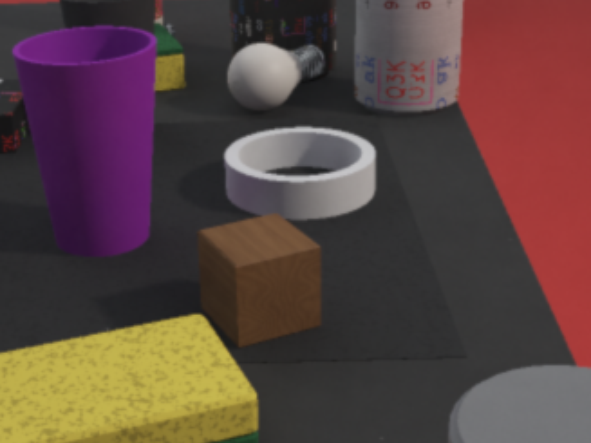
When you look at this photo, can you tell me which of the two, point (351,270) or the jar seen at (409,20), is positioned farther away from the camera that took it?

the jar seen at (409,20)

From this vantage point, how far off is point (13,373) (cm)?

43.5 centimeters

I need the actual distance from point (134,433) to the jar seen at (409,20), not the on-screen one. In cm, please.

43.9 centimeters

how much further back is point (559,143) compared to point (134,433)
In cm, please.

207.6 centimeters

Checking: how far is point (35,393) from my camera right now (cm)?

42.2 centimeters

